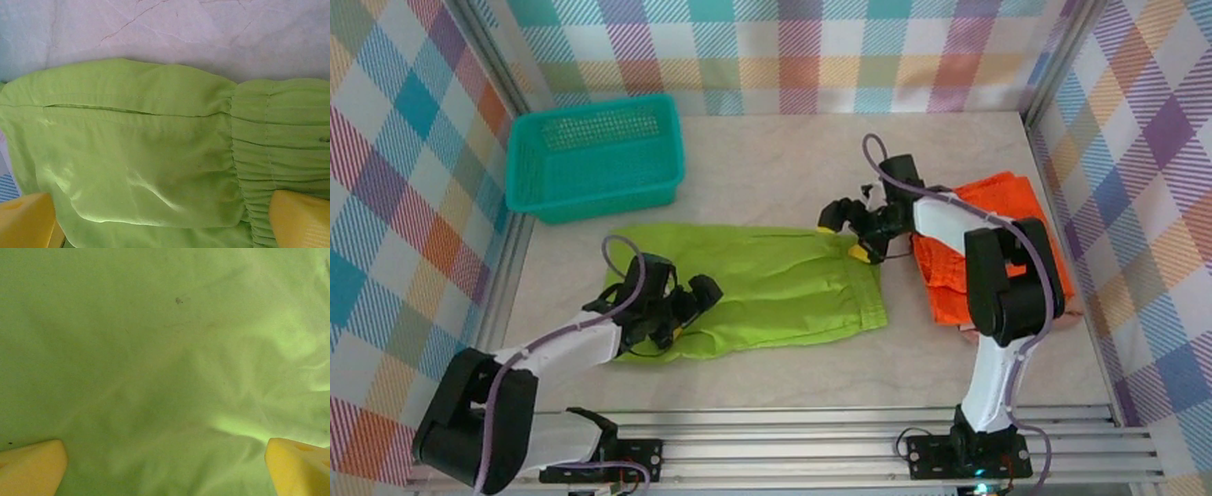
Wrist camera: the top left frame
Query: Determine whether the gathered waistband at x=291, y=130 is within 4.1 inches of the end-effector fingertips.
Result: Yes.
